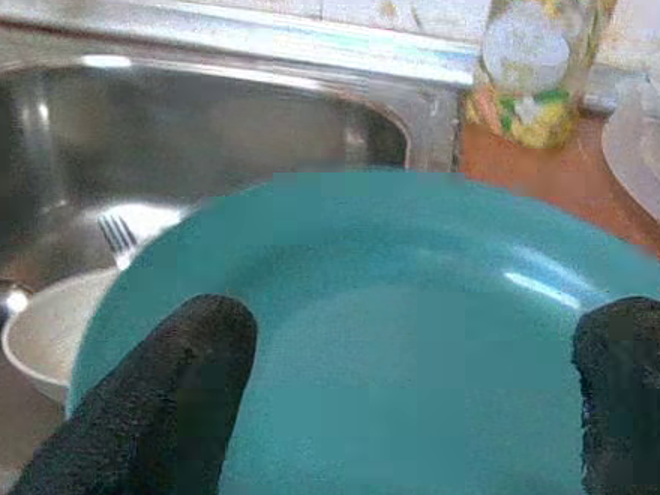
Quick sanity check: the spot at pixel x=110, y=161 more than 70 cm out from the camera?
no
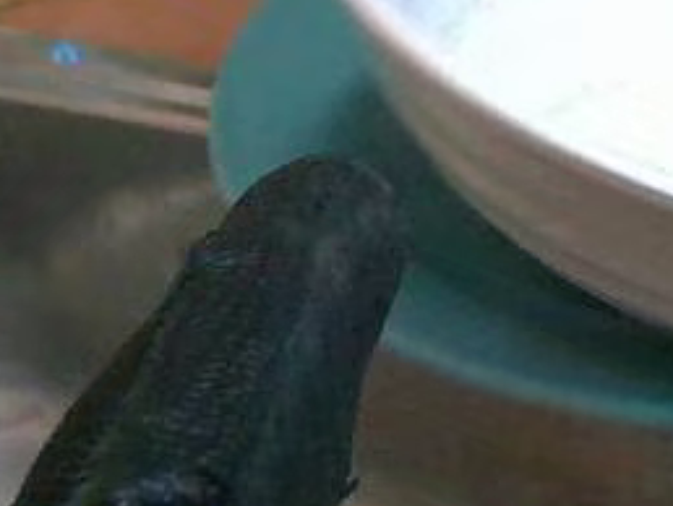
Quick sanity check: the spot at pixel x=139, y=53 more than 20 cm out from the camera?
yes
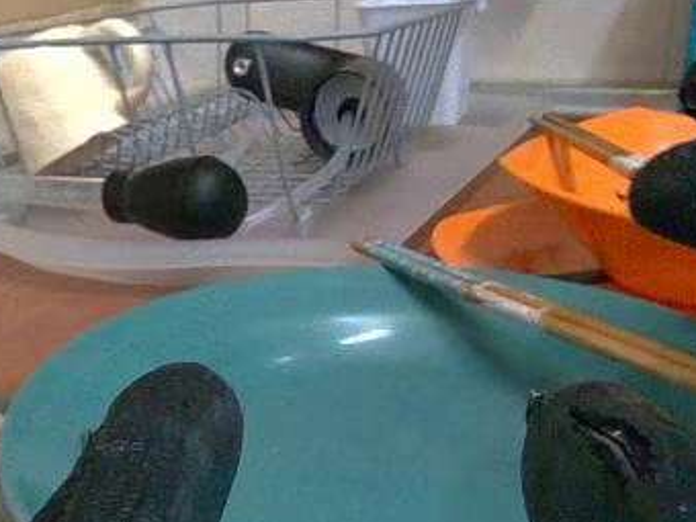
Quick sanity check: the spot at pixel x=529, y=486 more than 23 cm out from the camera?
no
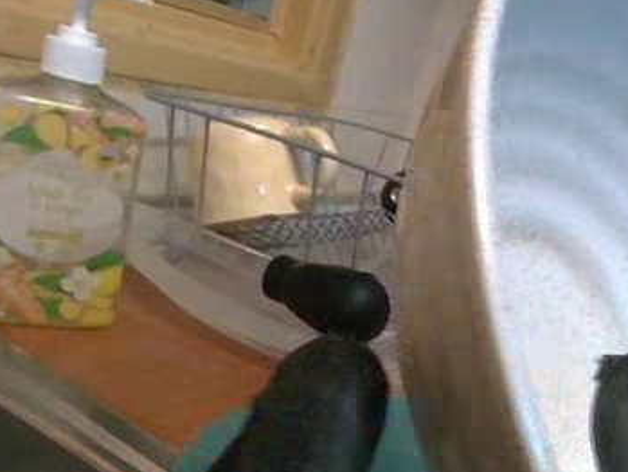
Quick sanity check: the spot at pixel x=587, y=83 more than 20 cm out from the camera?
no
